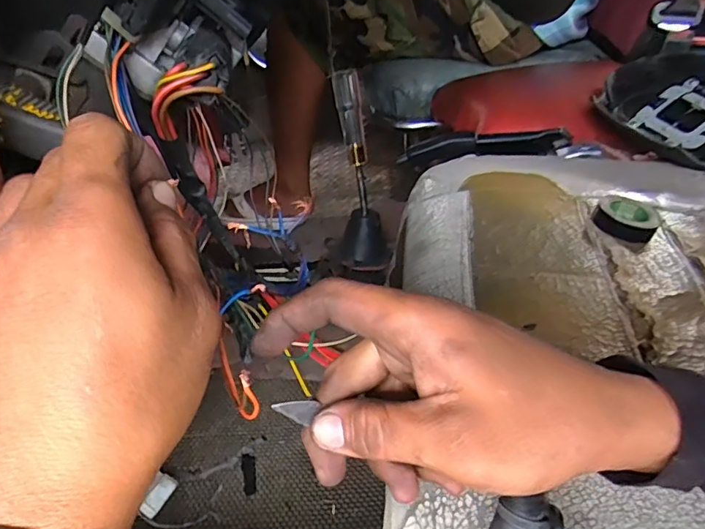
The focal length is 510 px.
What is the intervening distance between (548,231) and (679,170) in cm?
24.9

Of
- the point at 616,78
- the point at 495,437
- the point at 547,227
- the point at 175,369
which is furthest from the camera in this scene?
the point at 616,78

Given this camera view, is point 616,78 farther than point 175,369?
Yes

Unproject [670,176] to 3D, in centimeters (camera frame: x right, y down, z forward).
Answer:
(36.2, -10.0, 61.1)

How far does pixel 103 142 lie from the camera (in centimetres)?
17.4

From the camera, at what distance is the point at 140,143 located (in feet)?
0.659

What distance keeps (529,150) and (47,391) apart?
0.643 meters

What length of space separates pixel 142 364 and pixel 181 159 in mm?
238

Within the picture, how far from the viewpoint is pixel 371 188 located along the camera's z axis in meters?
1.355

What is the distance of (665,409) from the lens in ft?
0.664

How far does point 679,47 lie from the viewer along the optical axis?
2.724ft

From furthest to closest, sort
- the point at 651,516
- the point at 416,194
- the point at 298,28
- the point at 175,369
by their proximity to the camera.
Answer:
the point at 298,28
the point at 416,194
the point at 651,516
the point at 175,369

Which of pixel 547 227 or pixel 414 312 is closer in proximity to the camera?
pixel 414 312

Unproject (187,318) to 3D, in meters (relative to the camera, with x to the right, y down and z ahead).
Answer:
(-0.057, 0.018, 0.171)

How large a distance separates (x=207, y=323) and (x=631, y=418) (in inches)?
6.33

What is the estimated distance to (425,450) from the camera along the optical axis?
191mm

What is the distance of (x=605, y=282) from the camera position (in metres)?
0.422

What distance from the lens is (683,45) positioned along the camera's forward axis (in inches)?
32.85

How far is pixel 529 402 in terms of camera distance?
0.623ft

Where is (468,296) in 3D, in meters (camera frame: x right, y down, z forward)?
(0.093, 0.026, 0.421)

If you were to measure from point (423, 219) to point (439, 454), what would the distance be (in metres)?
0.374

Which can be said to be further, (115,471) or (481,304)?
(481,304)
